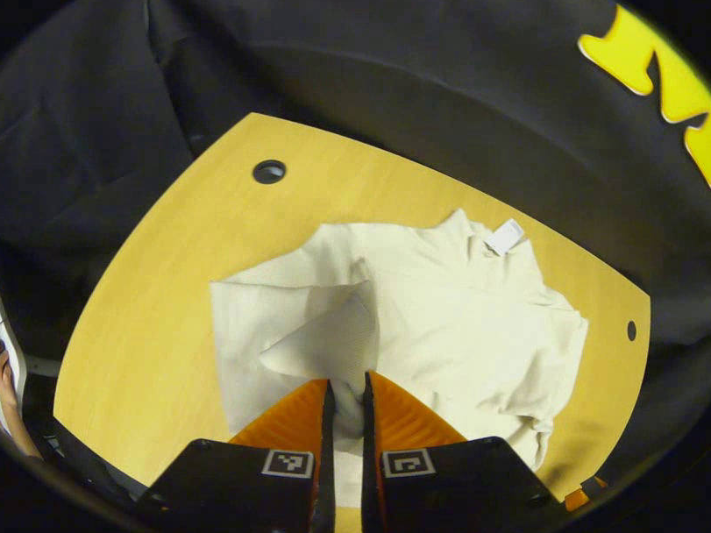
[request] Which is the closer of the two, pixel (404, 237) or pixel (480, 399)? Reply in plain English.
[reply] Pretty sure it's pixel (480, 399).
[request] From the camera, how far is pixel (258, 330)? Reply in plain English.
[reply] It's about 28.4 cm away.
[request] Which of the two, pixel (394, 57) or pixel (537, 259), is further from the camera? Reply in plain English.
[reply] Pixel (537, 259) is farther.
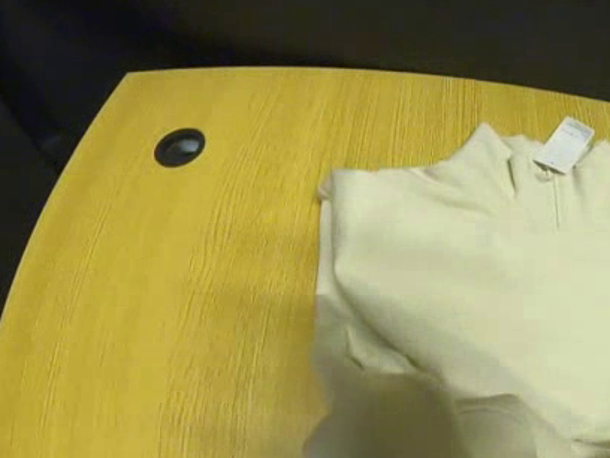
[request] Which is the closer of the two, pixel (576, 3) or pixel (160, 18)? Reply in plain English.
[reply] Pretty sure it's pixel (576, 3).
[request] From the camera, how far is pixel (456, 17)? Reply in plain English.
[reply] It's about 43.2 cm away.
[request] Which of the two, pixel (201, 0) or pixel (574, 6), is further from the camera? Reply in plain English.
[reply] Pixel (201, 0) is farther.
